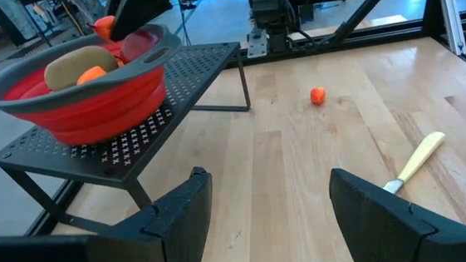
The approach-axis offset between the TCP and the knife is 0.252 meters.
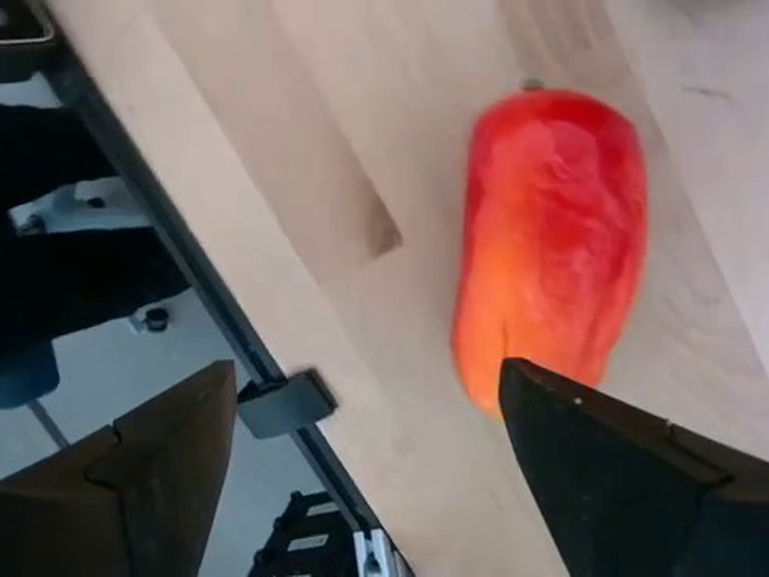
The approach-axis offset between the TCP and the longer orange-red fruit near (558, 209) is 0.044 meters.
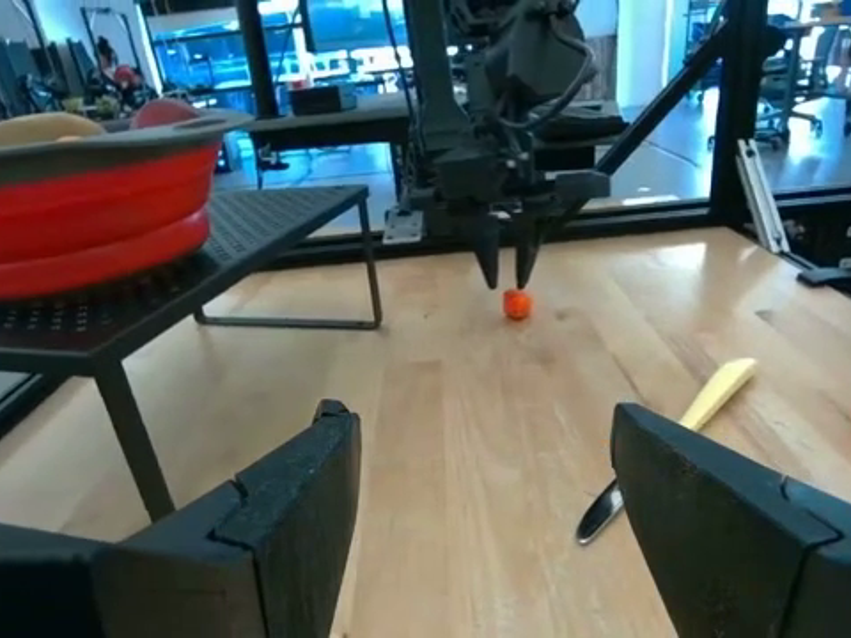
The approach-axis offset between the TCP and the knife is 0.268 meters.
